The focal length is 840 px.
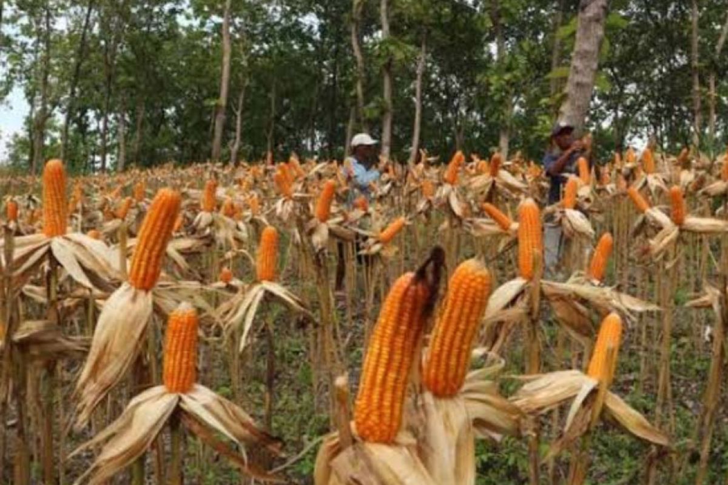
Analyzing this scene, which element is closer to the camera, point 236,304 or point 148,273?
point 148,273

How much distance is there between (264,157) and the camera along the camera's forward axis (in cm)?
4622

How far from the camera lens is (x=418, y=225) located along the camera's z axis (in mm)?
8258

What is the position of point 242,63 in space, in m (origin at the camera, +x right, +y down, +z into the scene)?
(-5.43, -8.00, 37.47)

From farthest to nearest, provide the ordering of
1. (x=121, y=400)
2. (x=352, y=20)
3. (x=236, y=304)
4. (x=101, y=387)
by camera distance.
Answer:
(x=352, y=20) > (x=121, y=400) > (x=236, y=304) > (x=101, y=387)

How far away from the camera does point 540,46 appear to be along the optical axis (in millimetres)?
25031

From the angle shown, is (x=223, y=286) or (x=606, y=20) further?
(x=606, y=20)

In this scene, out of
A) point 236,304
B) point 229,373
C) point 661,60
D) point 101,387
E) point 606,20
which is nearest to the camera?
point 101,387

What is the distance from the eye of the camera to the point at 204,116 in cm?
4903

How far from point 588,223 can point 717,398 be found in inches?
97.2

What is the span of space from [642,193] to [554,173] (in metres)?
0.92

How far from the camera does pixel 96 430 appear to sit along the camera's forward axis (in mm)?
3494

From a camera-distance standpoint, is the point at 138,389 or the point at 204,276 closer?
the point at 138,389

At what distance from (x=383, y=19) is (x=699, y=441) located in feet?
72.3

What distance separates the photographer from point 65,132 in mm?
31969

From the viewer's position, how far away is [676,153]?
2477 cm

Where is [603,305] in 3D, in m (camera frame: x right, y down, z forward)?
(0.68, 0.18, 2.37)

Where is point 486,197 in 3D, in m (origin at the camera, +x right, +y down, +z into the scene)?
(0.93, -0.34, 6.37)

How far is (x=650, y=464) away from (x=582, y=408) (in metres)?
0.51

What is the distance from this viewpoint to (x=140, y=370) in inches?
83.6

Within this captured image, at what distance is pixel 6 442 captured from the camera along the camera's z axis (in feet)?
13.7

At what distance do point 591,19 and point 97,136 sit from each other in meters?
51.2

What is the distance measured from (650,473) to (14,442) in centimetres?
329
